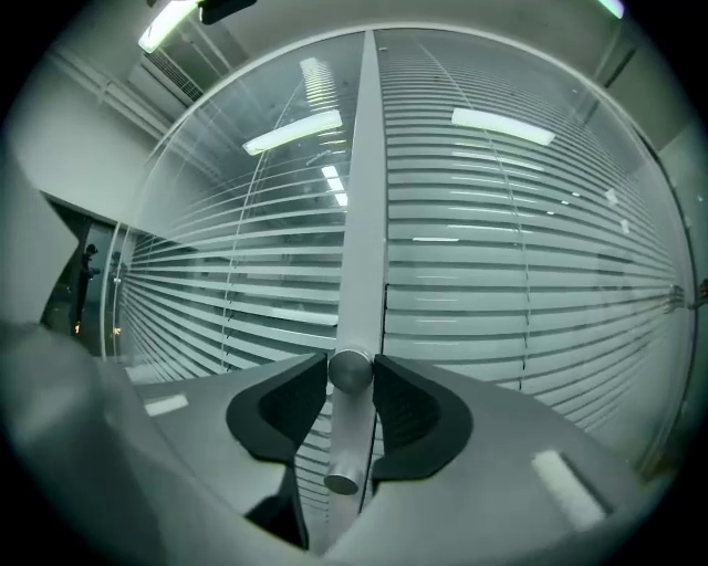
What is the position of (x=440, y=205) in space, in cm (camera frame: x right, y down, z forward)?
(8.8, -7.6, 15.1)

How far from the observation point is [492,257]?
0.435 feet

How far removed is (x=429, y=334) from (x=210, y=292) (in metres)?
0.282

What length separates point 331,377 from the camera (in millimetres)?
99

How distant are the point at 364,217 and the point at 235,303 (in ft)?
0.610

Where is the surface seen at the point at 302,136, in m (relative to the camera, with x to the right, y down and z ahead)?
(-0.082, -0.226, 0.209)

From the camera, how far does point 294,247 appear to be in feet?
0.583

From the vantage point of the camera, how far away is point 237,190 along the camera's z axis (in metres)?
0.220

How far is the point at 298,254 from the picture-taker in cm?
17.5

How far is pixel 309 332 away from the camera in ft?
0.517

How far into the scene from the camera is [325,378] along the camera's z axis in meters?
0.094

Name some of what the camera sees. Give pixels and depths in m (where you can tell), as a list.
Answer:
- short metal knob (351, 370): 0.099 m
- glass (288, 133)
- mullion (363, 221): 0.123 m

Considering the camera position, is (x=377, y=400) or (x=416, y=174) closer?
(x=377, y=400)

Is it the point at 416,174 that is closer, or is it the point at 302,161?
the point at 416,174

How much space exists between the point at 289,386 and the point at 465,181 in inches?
9.13

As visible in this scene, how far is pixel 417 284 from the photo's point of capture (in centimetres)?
14.5

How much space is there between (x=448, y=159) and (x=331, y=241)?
0.552 feet

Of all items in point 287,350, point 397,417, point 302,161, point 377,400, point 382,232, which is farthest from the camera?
point 302,161
